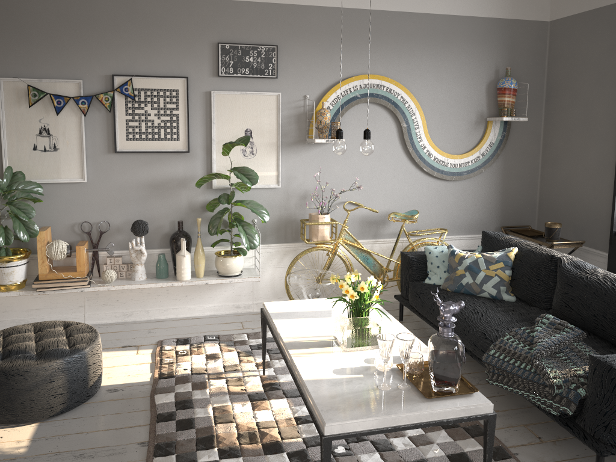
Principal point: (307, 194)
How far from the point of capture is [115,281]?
13.7 ft

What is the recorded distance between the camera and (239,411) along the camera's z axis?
2988 millimetres

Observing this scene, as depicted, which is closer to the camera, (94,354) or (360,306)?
(360,306)

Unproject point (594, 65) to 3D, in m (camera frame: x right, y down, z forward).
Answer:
(2.43, -1.10, 4.52)

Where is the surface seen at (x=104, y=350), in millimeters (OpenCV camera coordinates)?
(-1462, 1122, 3834)

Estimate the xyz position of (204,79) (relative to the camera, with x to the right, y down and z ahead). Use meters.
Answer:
(-0.85, -0.94, 4.34)

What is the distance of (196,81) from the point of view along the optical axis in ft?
14.2

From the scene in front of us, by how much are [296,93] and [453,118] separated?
151cm

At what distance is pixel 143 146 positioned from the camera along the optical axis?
14.0 feet

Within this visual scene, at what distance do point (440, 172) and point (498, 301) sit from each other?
5.00ft

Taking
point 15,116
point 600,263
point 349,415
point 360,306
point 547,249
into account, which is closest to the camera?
point 349,415

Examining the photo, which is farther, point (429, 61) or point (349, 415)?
point (429, 61)

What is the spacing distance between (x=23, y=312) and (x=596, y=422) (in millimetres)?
3991

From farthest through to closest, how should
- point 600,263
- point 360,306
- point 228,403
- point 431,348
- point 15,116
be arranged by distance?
point 600,263
point 15,116
point 228,403
point 360,306
point 431,348

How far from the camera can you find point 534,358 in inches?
108

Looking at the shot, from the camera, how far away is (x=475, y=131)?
197 inches

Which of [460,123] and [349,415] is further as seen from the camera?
[460,123]

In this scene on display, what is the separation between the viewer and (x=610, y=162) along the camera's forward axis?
14.3ft

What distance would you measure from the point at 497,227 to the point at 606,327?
227 centimetres

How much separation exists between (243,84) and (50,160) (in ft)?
5.34

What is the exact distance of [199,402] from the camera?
3.08 meters

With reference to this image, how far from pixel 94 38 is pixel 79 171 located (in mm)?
1028

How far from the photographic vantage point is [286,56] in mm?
4473
